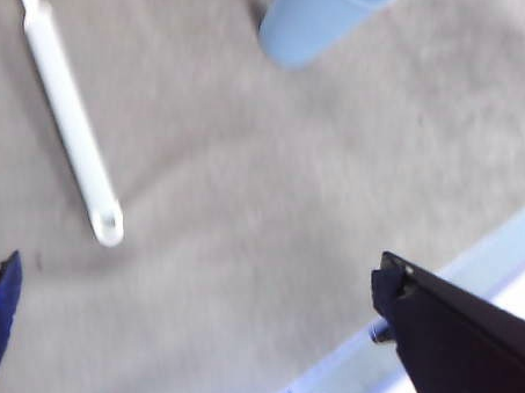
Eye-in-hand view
how far to the cup located at (329,8) from the fingertips
A. 0.204 meters
B. 0.328 meters
C. 0.079 meters
D. 0.127 meters
B.

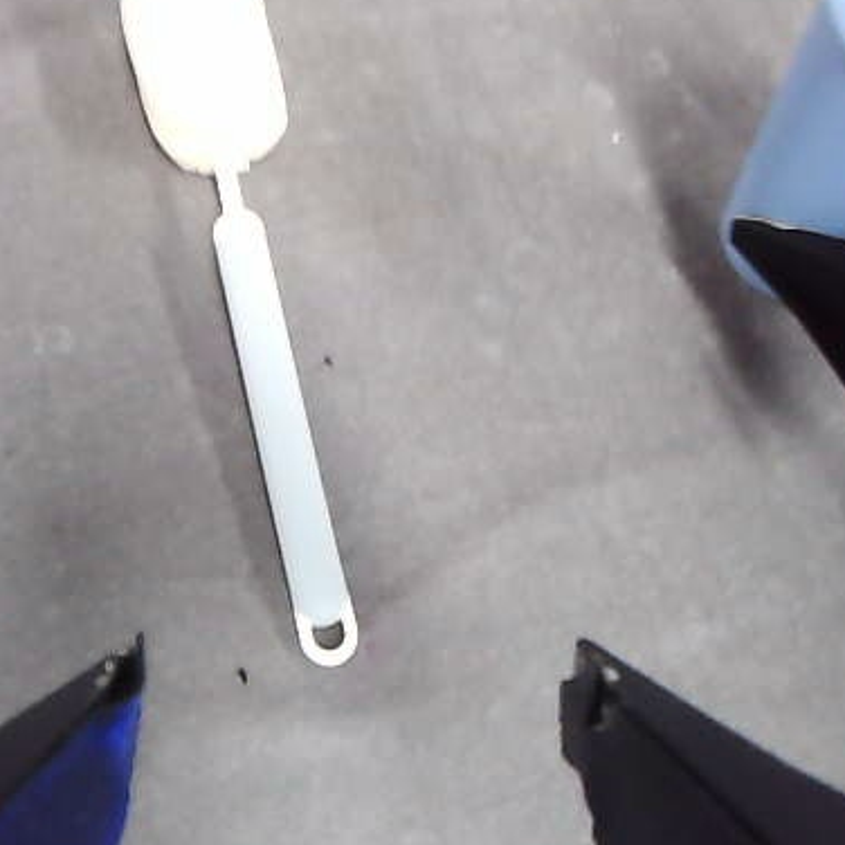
how far to the pale handle located at (241,246) from the fingertips
A. 0.260 meters
B. 0.510 meters
A.

